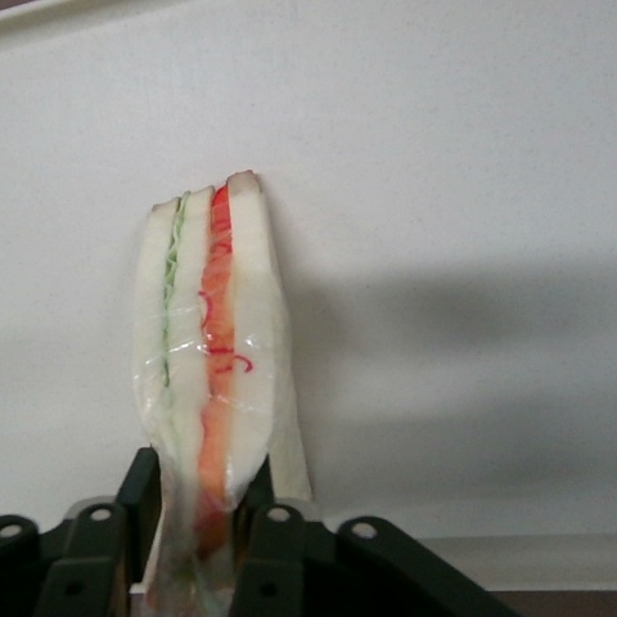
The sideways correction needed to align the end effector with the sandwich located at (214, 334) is 0.004 meters right.
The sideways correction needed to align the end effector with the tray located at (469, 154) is 0.098 meters right.
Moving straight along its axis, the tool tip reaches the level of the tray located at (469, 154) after 0.041 meters.
